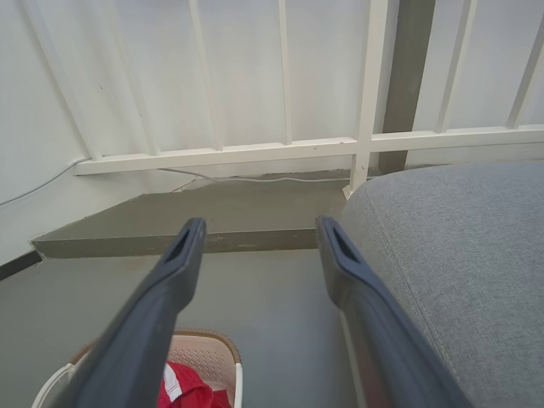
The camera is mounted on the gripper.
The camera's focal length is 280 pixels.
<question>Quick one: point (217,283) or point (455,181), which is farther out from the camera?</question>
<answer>Point (217,283).</answer>
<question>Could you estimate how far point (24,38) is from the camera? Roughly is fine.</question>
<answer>62 centimetres.</answer>
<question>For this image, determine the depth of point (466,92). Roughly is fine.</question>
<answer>73 centimetres.</answer>
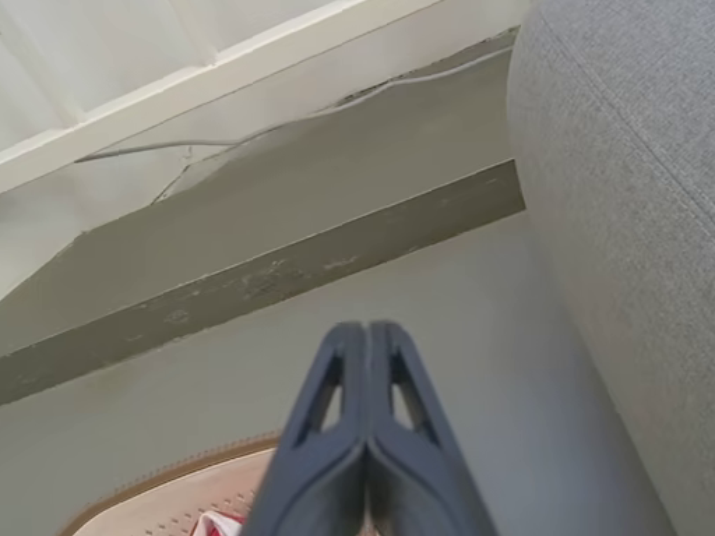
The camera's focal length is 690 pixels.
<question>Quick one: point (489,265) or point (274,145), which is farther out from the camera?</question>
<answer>Point (274,145).</answer>
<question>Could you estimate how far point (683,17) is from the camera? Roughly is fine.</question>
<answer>34 centimetres.</answer>
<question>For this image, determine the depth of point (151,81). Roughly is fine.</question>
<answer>90 centimetres.</answer>
